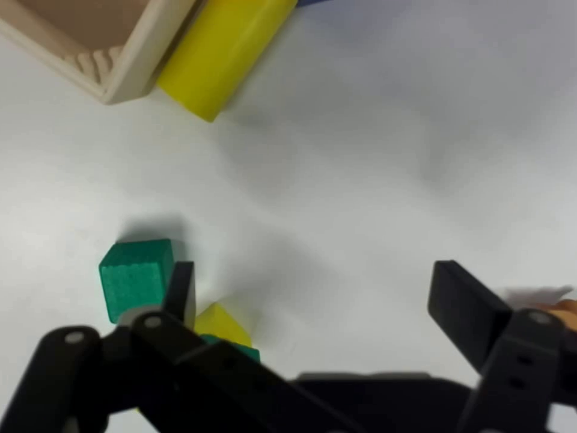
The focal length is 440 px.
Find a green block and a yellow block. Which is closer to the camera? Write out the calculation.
Green block: at (139, 262), depth ≈ 19.5 cm
Yellow block: at (235, 27), depth ≈ 16.6 cm
Compare the depths: 16.6 < 19.5
Closer: yellow block
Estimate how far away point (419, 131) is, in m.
0.20
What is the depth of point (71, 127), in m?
0.21
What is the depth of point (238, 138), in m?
0.21
